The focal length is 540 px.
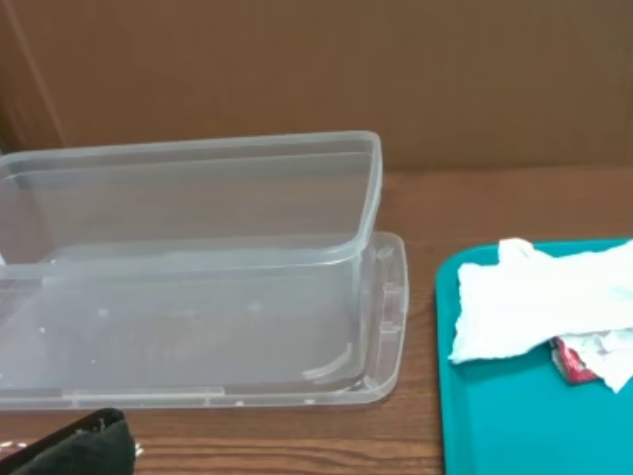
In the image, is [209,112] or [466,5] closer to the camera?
[466,5]

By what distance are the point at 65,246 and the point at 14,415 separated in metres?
0.193

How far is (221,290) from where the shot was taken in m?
0.300

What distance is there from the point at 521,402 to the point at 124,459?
0.833 feet

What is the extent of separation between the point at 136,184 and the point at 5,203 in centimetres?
10.0

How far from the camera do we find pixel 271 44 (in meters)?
0.584

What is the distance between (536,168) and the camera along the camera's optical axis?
56.7 centimetres

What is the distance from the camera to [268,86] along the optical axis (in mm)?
610

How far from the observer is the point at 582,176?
53.5 centimetres

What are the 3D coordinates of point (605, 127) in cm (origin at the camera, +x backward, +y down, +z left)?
(-54.6, -11.8, -31.1)

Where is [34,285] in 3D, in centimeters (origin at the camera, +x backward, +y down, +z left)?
(-31.4, 2.6, 14.9)

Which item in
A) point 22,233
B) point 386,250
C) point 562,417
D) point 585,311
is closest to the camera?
point 562,417

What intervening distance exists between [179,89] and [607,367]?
1.730ft

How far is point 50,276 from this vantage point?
308 millimetres

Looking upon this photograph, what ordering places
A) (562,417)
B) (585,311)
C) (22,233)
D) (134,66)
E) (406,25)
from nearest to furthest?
1. (562,417)
2. (585,311)
3. (22,233)
4. (406,25)
5. (134,66)

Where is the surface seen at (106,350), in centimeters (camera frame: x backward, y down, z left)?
(-34.0, 6.7, 12.2)

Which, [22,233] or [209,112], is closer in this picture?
[22,233]

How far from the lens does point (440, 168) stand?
0.611 metres

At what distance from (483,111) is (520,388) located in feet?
1.155

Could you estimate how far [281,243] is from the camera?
0.474 metres

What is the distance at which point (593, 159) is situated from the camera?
56.7 cm

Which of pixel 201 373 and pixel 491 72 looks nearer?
pixel 201 373

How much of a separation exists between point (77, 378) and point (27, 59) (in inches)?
17.88
